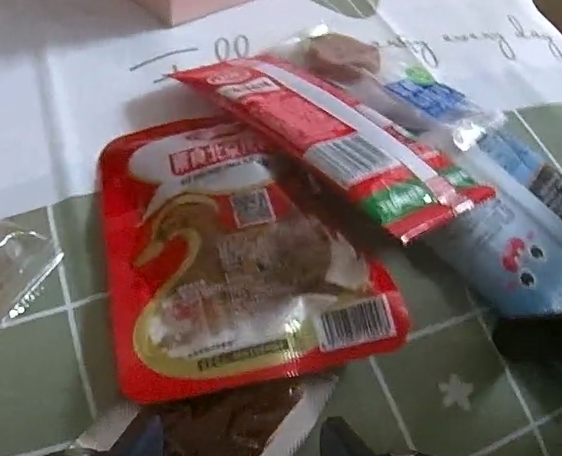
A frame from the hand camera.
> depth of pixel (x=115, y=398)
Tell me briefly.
Close to 16.8 cm.
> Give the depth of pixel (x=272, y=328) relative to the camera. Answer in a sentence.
It's about 17.4 cm away.
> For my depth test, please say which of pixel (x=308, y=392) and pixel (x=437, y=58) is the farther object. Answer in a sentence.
That's pixel (x=437, y=58).
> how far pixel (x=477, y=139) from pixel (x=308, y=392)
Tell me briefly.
Best guess: 13.5 cm.
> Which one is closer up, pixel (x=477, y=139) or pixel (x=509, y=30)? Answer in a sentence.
Pixel (x=477, y=139) is nearer.
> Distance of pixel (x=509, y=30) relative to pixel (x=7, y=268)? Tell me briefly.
roughly 33.1 cm
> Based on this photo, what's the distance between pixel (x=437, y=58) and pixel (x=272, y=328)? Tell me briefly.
Roughly 20.5 cm.
